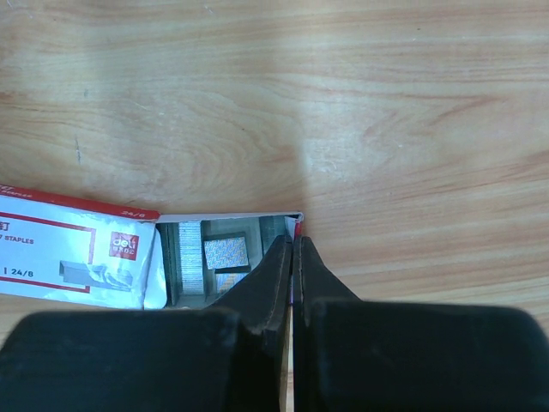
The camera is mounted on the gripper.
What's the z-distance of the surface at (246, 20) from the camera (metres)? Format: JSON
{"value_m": 0.128}
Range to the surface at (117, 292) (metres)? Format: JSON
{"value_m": 0.143}
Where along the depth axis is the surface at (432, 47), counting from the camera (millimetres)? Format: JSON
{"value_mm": 132}
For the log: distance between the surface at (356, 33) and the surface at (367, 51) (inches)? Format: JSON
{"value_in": 0.3}
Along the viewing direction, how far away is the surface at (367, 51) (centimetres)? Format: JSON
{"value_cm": 13.2}
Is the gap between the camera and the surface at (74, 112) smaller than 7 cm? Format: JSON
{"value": false}
